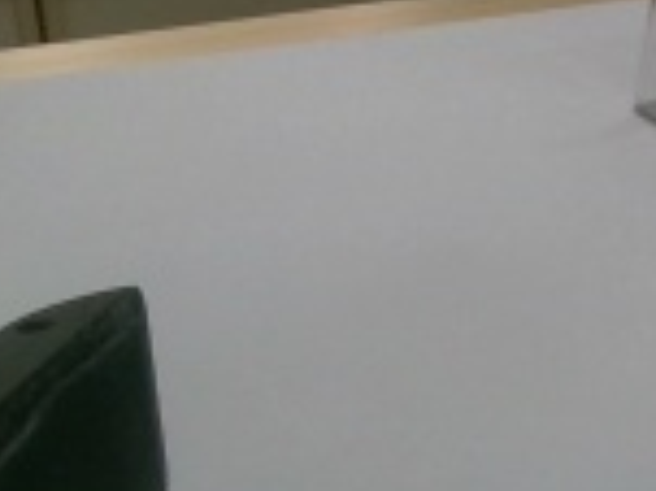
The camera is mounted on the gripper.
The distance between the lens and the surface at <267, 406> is 10.1 inches.
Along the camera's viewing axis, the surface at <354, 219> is 13.3 inches out.
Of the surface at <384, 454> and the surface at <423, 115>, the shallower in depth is the surface at <384, 454>.
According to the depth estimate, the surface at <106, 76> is 17.5 inches from the camera.
